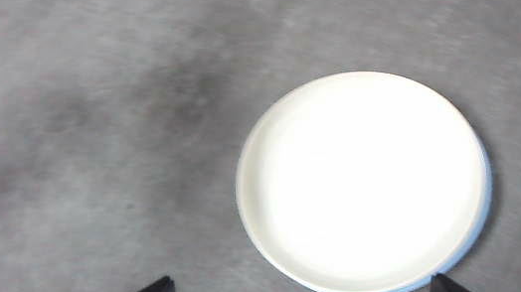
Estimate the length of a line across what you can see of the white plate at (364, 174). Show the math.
Real span ≈ 21.7 cm
Edges: (237, 185), (489, 185)
Span in pixels = 489 − 237 = 252 px
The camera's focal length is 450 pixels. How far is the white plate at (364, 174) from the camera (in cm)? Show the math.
Depth = focal length × real span ÷ span in pixels = 450 × 21.7 ÷ 252 = 38.8 cm
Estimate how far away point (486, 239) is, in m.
0.357
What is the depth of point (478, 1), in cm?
46.1
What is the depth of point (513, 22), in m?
0.440
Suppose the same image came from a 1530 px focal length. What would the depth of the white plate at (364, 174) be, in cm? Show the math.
Depth = focal length × real span ÷ span in pixels = 1530 × 21.7 ÷ 252 = 131.8 cm
